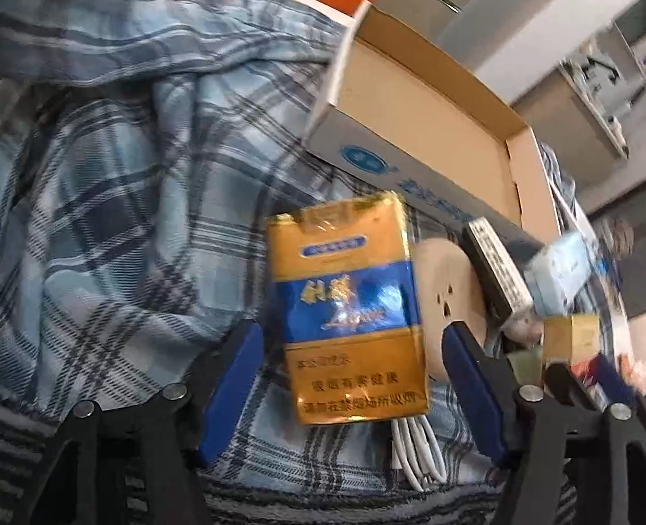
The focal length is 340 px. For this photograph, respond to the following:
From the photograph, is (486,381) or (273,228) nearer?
(486,381)

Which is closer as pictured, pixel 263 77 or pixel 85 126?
pixel 85 126

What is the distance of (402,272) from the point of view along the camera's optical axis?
12.1cm

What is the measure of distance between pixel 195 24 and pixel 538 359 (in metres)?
0.329

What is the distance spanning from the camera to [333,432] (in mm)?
139

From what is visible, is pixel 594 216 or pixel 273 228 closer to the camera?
pixel 273 228

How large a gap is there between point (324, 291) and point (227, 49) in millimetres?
159

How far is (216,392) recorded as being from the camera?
0.079m

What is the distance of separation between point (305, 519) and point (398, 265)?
0.319ft

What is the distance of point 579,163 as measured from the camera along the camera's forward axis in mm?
1312

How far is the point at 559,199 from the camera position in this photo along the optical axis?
0.323m

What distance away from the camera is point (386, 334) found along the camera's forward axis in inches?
4.67

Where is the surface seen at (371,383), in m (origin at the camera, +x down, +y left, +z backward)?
(0.045, -0.017, -0.117)

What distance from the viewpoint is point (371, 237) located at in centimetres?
12.5

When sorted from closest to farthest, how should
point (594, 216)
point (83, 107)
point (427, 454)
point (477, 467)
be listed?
point (83, 107) → point (427, 454) → point (477, 467) → point (594, 216)

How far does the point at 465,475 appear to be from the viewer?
157mm

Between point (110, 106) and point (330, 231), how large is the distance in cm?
12.2

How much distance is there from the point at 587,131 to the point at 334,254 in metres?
1.659

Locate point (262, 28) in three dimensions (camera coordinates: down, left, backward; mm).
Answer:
(-188, 53, -222)

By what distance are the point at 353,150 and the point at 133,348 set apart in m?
0.151

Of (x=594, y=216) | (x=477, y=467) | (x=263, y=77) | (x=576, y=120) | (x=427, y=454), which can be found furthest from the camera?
(x=594, y=216)

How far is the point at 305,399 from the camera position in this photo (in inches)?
4.82

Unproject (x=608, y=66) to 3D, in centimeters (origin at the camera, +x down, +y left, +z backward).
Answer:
(-94.3, -139.3, -97.6)
